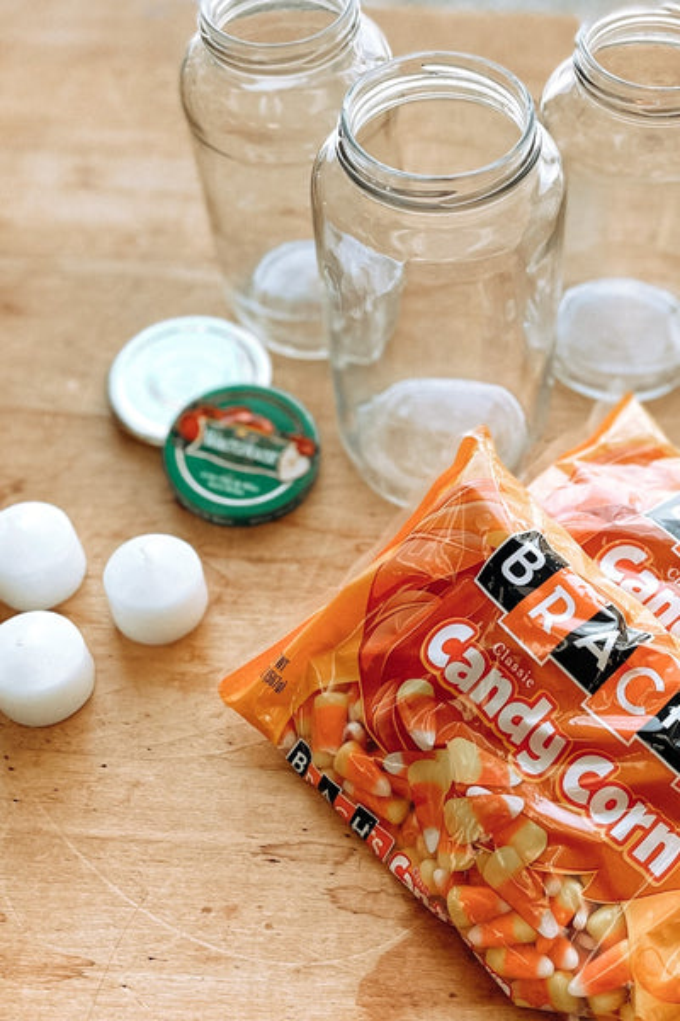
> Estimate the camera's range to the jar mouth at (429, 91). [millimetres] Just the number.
785
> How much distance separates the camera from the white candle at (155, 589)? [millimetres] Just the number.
781
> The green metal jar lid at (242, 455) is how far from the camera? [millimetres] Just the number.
849
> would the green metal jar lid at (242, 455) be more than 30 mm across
yes
